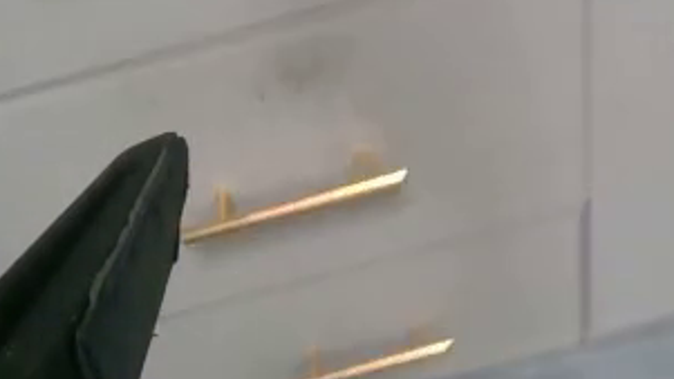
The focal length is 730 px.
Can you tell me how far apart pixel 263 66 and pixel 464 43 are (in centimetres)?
11.3

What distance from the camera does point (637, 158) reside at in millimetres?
486

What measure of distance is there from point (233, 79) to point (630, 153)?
270 mm

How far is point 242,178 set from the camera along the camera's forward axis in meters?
0.46

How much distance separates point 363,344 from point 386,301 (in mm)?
53

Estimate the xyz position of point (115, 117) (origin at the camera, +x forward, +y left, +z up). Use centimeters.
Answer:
(41.5, 12.0, 3.9)

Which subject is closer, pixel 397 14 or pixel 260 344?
pixel 397 14

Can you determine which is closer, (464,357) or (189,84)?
(189,84)

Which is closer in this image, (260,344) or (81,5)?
(81,5)

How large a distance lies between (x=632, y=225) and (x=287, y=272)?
0.26 metres

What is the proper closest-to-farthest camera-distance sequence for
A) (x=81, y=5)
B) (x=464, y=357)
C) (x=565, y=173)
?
(x=81, y=5), (x=565, y=173), (x=464, y=357)

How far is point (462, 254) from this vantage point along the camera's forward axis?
52.8 cm

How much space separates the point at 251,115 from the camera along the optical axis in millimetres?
423

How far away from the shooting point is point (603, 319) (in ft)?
2.02

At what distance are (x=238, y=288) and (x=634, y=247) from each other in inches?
11.98

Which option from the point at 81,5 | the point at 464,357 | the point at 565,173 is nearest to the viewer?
the point at 81,5

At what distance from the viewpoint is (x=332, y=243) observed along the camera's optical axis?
50.3cm

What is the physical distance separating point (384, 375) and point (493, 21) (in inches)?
13.52

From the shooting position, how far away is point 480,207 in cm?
49.8

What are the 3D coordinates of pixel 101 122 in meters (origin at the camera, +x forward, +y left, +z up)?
(0.417, 0.128, 0.037)

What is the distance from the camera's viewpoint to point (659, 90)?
44.8cm

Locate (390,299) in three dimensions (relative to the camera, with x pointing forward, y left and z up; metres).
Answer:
(0.555, -0.042, -0.084)

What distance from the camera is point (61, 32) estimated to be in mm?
378
